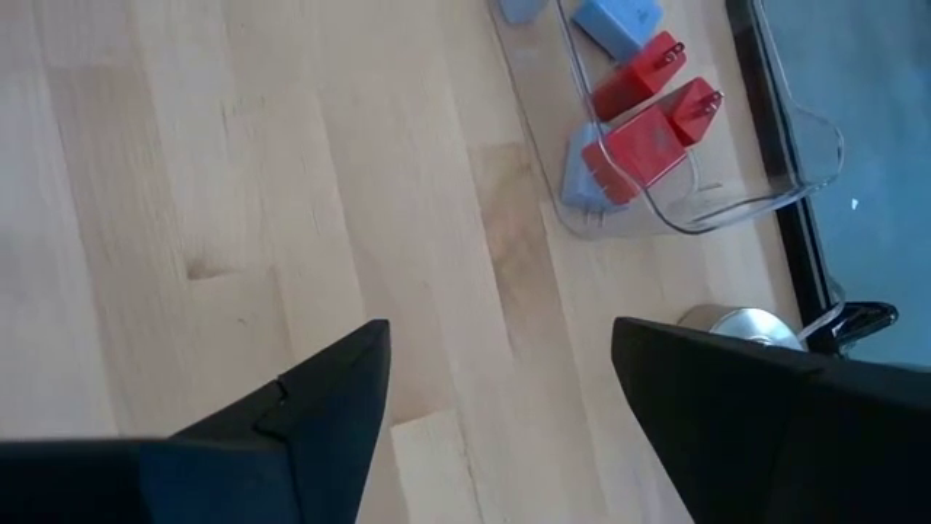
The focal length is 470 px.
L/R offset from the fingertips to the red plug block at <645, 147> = 11.1 centimeters to the right
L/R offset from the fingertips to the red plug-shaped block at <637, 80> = 11.0 centimeters to the right
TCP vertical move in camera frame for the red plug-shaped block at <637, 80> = up
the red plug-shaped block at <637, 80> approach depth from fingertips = 25.4 centimeters
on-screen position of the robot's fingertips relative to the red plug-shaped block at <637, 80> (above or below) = below
